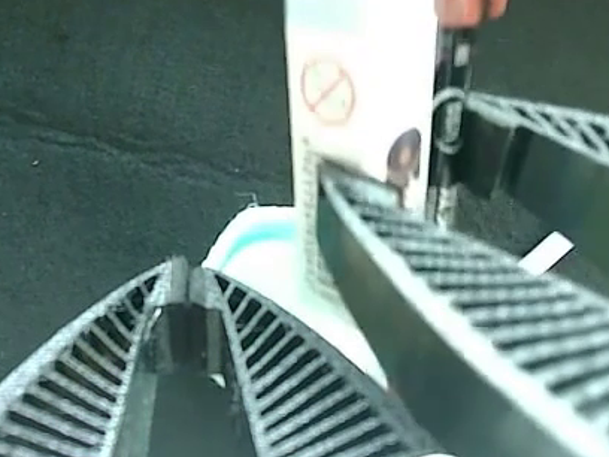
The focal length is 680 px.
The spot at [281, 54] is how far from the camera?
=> The depth is 34.1 centimetres.
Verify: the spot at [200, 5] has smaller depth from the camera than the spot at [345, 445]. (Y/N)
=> N
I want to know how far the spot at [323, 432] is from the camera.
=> 9.0 centimetres, roughly.
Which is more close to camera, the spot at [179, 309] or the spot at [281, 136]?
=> The spot at [179, 309] is nearer.
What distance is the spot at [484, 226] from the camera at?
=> 30.7 centimetres, roughly.
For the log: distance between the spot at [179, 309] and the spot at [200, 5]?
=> Around 26.7 centimetres, point to point.
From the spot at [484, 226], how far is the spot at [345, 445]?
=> Somewhere around 23.3 centimetres.
